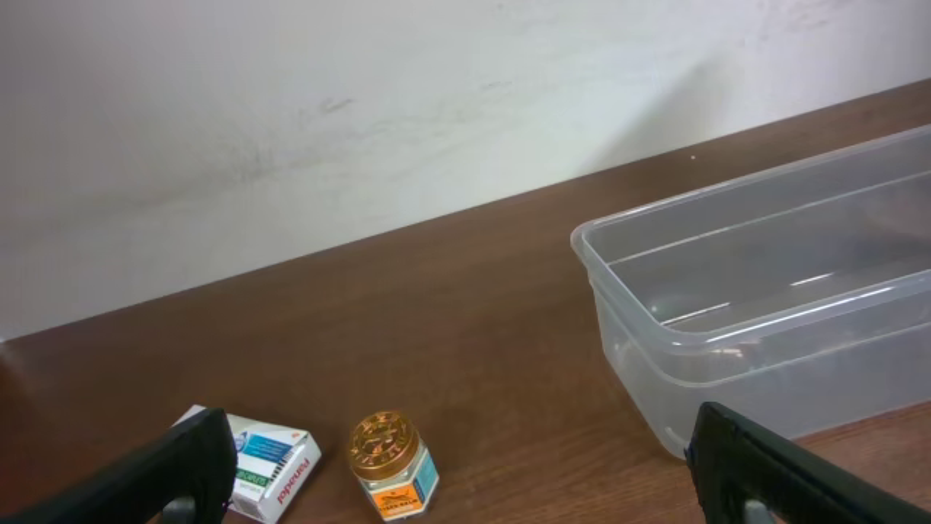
On screen, must the jar near (389, 453) move down or up to reach the container near (761, 274)?
(A) up
(B) down

(A)

Which way, left or right, should the box near (277, 449) be dragged across the image to reach the container near (761, 274)?
(A) left
(B) right

(B)

In comparison with the jar near (389, 453), is the container near (761, 274) positioned left or right in the photo?
(A) right
(B) left

(A)

in the photo, does the box near (277, 449) have to go down or up to get to the container near (761, 274)?
(A) down
(B) up

(B)

Do the gripper's fingertips sit more than 10 inches away from the yellow label near (399, 501), measured in a straight line?
(A) Yes
(B) No

(B)

Does moving the gripper forward 8 inches result in the fingertips stopping short of the box near (277, 449)?
(A) No
(B) Yes

(A)

